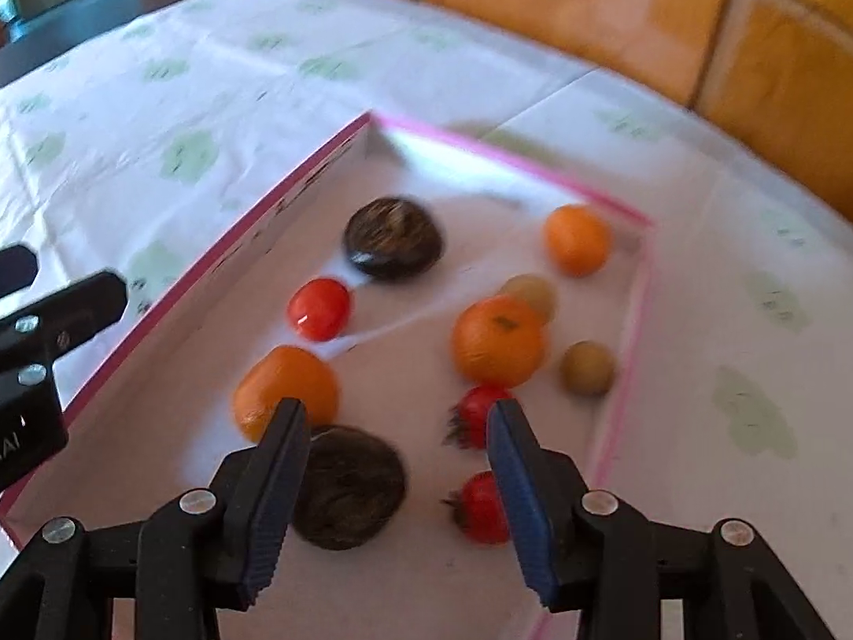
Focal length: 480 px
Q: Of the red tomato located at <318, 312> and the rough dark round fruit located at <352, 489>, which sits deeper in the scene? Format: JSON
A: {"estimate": "red tomato"}
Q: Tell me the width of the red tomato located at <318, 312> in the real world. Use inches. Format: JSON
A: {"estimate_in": 1.1}
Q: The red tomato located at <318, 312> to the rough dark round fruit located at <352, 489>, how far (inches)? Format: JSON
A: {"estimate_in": 3.1}
